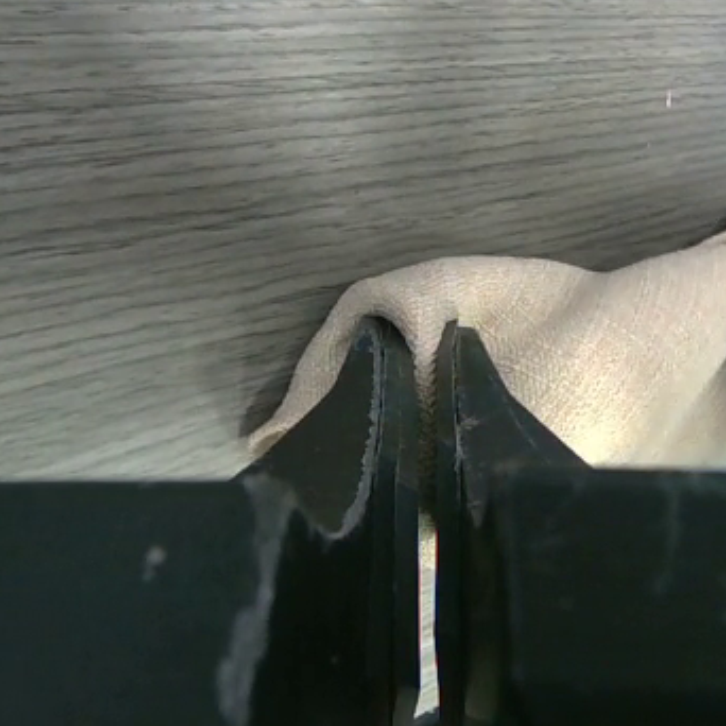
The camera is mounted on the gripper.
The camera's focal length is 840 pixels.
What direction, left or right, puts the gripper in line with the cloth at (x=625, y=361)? right
